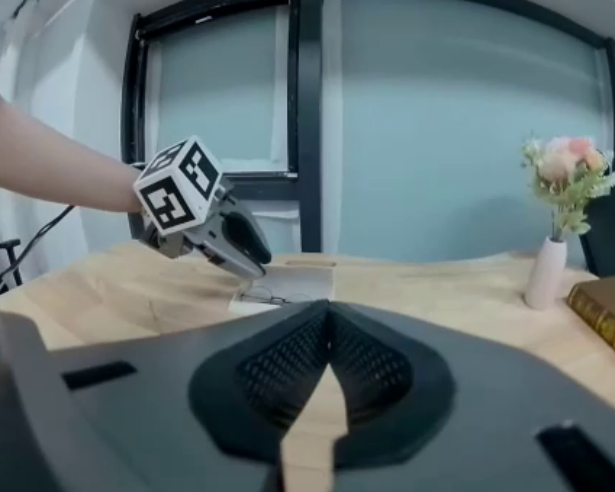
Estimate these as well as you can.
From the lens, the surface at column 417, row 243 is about 0.83 metres away.
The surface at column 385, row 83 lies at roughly 0.63 metres from the camera.
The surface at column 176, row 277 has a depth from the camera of 0.47 metres.
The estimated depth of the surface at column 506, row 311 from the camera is 0.28 metres.
